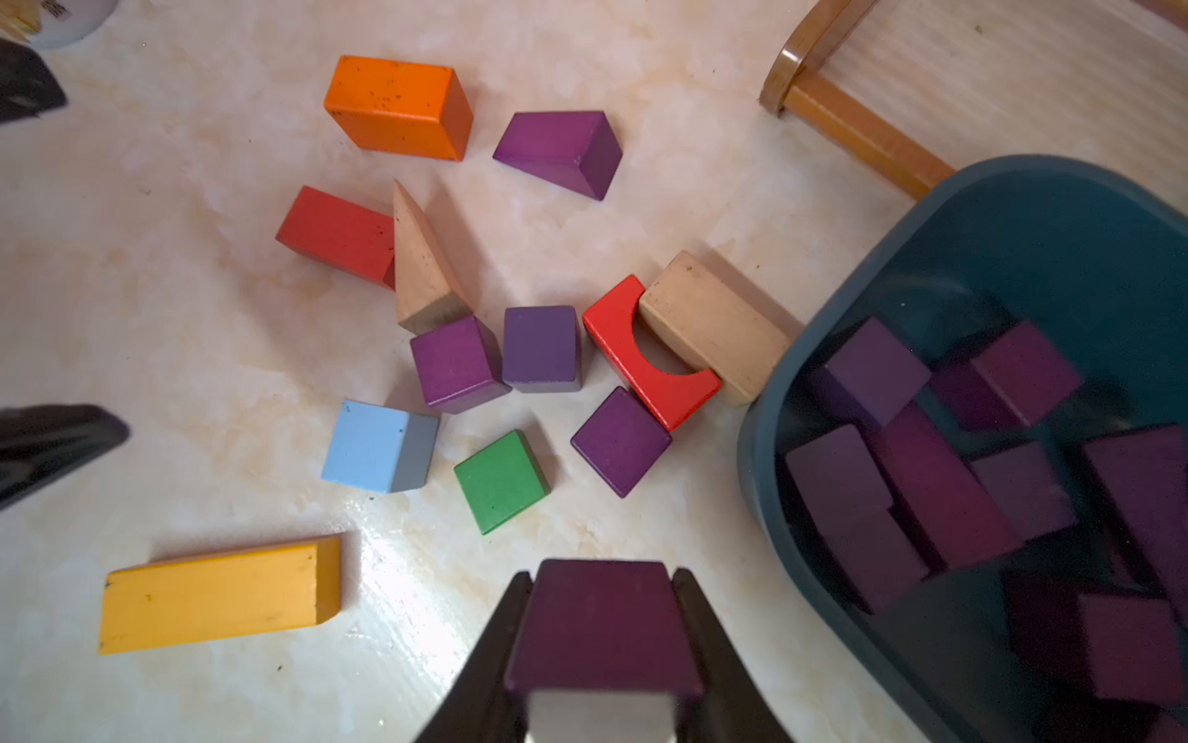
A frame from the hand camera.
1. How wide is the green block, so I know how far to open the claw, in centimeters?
3.2cm
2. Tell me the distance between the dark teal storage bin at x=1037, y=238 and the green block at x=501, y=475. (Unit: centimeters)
22.4cm
